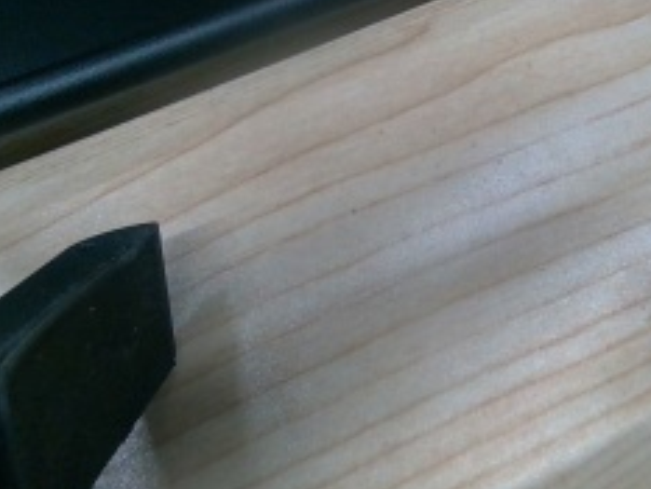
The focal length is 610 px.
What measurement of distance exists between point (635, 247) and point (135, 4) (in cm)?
10.6

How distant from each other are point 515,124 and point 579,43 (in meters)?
0.026

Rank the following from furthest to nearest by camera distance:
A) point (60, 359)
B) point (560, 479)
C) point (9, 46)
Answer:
point (9, 46) → point (560, 479) → point (60, 359)

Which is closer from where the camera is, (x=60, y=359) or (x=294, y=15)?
(x=60, y=359)

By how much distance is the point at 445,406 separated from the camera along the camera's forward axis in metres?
0.095

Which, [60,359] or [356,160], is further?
[356,160]

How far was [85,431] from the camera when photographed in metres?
0.071

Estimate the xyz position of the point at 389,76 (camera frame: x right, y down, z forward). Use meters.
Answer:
(0.013, -0.034, 0.120)

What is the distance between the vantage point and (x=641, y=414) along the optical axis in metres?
0.092

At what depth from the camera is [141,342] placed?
0.084 metres

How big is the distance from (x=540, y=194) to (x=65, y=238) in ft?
0.279

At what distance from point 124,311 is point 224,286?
0.028 metres

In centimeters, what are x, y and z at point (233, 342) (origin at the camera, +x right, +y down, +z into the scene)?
(-1.5, 1.6, 10.2)

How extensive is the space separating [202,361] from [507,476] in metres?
0.051

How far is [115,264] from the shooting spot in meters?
0.077

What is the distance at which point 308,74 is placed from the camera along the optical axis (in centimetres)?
12.2

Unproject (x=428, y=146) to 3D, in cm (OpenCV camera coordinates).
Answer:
(2.0, -1.9, 11.3)

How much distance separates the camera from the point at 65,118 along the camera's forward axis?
0.376ft

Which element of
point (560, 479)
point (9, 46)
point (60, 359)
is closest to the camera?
point (60, 359)

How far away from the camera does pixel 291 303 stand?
0.341 ft

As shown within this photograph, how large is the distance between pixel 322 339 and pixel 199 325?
2.1 centimetres

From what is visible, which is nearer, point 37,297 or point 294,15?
point 37,297

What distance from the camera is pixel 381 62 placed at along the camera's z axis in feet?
0.399
